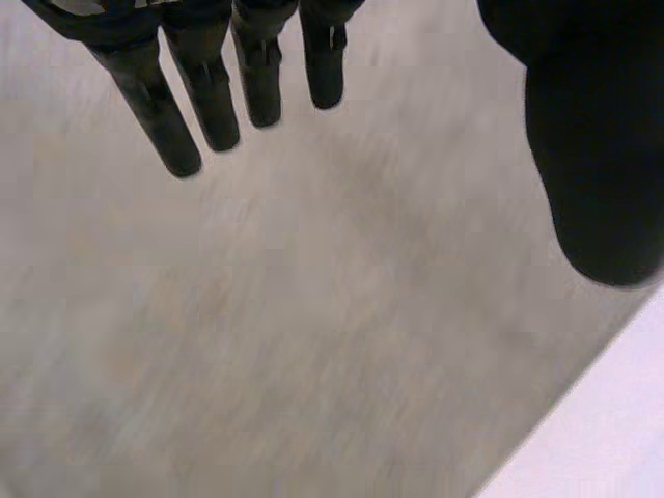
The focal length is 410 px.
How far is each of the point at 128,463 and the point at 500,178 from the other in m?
0.648

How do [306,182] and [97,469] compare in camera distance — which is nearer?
[97,469]

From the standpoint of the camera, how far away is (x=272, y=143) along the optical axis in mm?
612

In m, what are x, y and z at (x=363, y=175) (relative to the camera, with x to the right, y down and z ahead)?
(0.046, -0.116, 0.615)

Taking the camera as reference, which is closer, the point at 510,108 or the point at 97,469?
the point at 97,469

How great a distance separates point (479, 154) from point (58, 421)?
27.15 inches

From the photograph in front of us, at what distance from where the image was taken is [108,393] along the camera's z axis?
0.501 metres

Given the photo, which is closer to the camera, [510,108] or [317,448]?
[317,448]

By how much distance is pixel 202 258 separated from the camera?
0.556 meters

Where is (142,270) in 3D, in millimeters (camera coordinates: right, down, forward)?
(-255, 24, 543)

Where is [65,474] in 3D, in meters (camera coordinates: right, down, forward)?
(-0.314, 0.261, 0.474)

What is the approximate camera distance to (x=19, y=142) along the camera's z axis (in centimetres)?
56.7

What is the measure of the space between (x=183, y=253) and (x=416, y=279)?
1.073 ft

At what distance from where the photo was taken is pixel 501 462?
53.1cm

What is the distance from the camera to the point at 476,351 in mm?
567

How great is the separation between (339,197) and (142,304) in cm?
30.7

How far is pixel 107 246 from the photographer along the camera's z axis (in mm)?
545

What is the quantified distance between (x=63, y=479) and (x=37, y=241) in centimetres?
29.9

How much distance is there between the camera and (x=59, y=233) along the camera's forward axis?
0.542 metres

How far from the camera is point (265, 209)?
0.584 m

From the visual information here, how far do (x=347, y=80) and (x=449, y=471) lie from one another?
59.1 centimetres
